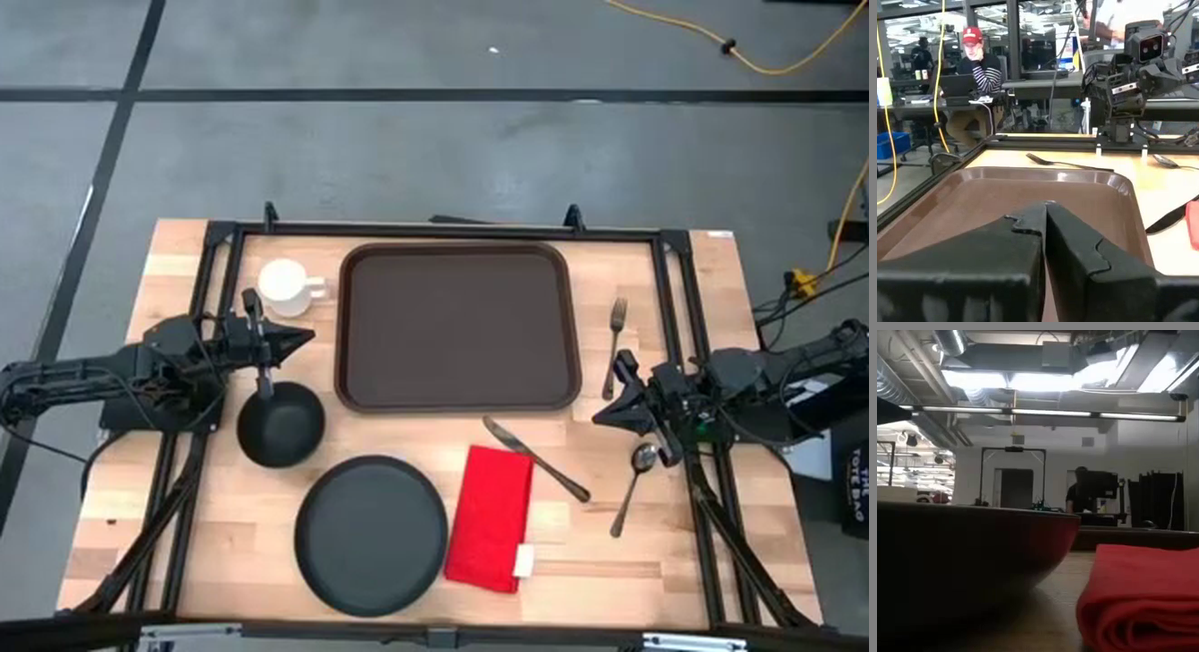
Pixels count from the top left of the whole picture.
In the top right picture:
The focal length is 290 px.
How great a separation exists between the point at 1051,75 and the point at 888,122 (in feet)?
5.28

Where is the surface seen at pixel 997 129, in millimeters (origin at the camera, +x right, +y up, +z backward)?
(-337, 252, -2352)

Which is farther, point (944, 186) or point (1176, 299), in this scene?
point (944, 186)

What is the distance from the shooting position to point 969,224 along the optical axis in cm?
43.5

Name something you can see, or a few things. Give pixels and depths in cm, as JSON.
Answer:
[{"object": "seated person", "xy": [977, 66], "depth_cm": 236.6}]

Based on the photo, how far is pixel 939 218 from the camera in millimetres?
451

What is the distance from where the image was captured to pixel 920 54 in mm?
3482

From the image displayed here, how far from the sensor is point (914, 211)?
449 millimetres

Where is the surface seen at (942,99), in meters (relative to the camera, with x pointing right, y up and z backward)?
(-0.705, 0.452, -2.084)

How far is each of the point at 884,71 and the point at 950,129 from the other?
1543 mm

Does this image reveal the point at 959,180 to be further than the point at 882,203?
No

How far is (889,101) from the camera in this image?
7.180 ft

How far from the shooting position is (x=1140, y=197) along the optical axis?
0.51m

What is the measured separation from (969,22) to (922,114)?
1.49m

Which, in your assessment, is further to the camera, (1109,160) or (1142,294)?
(1109,160)

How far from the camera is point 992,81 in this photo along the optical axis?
2.33 meters

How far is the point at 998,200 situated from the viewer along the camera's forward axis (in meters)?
0.50

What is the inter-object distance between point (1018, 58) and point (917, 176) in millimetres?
2038
